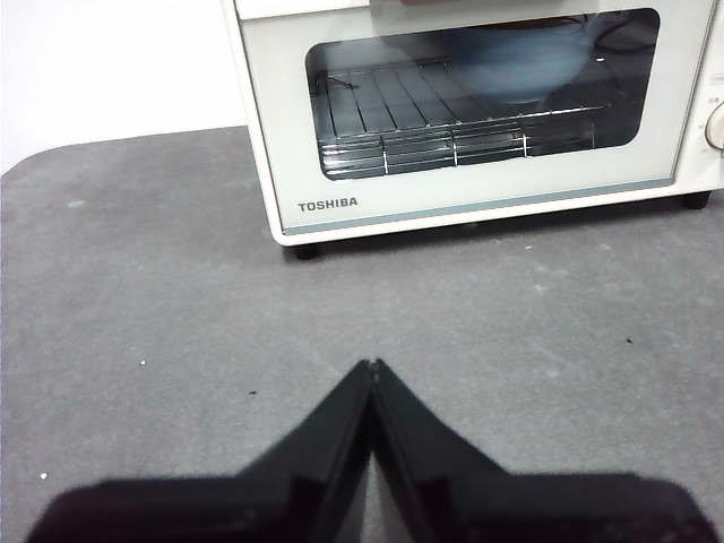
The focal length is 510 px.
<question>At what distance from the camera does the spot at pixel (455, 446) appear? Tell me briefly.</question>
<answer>Approximately 8.7 cm.</answer>
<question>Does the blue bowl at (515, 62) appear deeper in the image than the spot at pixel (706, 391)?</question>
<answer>Yes.</answer>
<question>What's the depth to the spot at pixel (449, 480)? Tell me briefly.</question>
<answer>Maybe 5.8 cm.</answer>
